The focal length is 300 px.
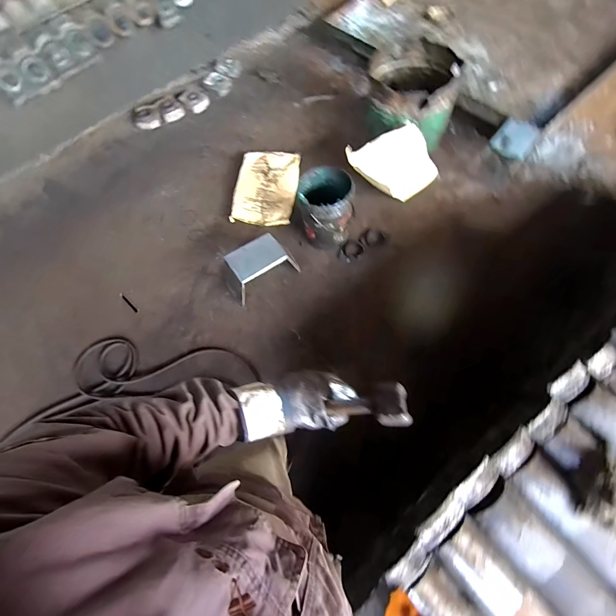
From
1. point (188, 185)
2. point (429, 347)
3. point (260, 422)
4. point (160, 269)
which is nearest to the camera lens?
point (260, 422)

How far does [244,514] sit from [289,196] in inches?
77.20

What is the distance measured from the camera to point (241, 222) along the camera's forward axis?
193.1cm

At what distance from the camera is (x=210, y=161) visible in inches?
84.03

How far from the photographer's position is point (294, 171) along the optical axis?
6.750 feet

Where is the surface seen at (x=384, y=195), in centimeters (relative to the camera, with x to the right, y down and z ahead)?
(49.8, -72.4, 193.2)

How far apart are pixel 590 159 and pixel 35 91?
3.503 meters

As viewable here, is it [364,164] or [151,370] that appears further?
[364,164]

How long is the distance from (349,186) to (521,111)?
5.077ft

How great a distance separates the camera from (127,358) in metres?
1.576

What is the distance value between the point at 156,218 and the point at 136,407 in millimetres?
1861

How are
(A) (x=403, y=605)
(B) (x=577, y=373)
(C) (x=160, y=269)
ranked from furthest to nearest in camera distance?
(C) (x=160, y=269) > (B) (x=577, y=373) > (A) (x=403, y=605)

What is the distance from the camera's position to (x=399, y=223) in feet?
6.055

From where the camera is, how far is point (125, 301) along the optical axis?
1.742 m

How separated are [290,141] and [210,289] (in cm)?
119.1

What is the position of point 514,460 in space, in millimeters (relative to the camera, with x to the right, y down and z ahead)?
(658, 484, 902)

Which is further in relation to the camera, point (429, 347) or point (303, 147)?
point (303, 147)

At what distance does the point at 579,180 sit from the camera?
1912mm

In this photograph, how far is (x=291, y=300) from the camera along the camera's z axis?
1749 millimetres

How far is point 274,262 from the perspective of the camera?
63.57 inches

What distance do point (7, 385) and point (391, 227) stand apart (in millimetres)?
2290

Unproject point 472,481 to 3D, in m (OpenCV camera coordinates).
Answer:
(0.516, 0.541, 0.889)
